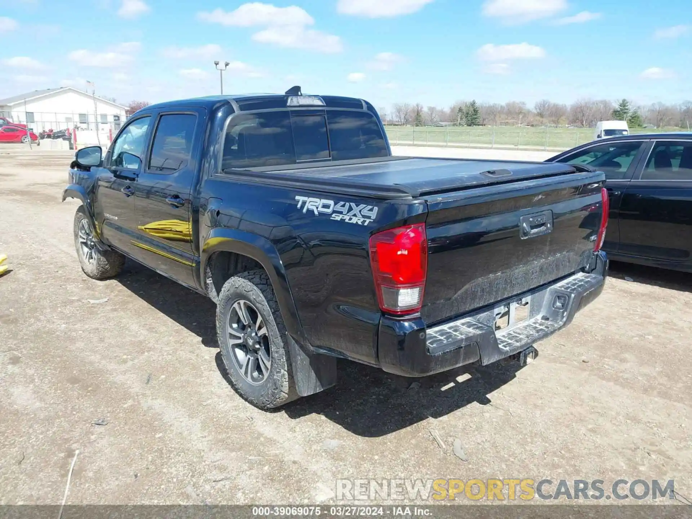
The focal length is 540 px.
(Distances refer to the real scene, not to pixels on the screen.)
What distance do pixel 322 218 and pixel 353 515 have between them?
1459 millimetres

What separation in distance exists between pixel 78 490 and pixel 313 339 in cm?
141

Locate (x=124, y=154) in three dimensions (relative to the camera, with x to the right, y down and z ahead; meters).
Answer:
(-2.05, -0.97, 4.99)

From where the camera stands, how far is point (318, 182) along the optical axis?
9.45 ft

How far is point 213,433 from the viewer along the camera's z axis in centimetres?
323

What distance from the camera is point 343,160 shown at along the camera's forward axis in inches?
180

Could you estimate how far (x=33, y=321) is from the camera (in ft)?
16.3

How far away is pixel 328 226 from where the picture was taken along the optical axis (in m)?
2.71

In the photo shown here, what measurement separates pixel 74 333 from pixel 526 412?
377 centimetres

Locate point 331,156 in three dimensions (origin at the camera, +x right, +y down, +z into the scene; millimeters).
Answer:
(-119, -861, 4500)

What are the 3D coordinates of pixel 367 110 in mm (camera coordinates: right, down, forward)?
(200, -1369, 4930)

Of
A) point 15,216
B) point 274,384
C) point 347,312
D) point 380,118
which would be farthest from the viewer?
point 15,216

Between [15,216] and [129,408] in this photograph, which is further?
[15,216]

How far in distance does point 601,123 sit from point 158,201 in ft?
96.8

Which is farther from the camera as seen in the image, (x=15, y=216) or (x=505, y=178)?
(x=15, y=216)

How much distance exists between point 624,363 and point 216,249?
125 inches

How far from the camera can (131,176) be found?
15.3 ft

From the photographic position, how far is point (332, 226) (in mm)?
2691

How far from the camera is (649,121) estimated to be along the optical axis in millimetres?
73688

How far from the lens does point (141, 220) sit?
15.0 feet

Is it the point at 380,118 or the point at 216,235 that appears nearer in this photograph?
the point at 216,235

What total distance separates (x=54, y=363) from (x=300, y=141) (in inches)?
100

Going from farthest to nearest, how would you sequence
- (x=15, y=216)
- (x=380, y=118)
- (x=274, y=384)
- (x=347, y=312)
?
(x=15, y=216) → (x=380, y=118) → (x=274, y=384) → (x=347, y=312)
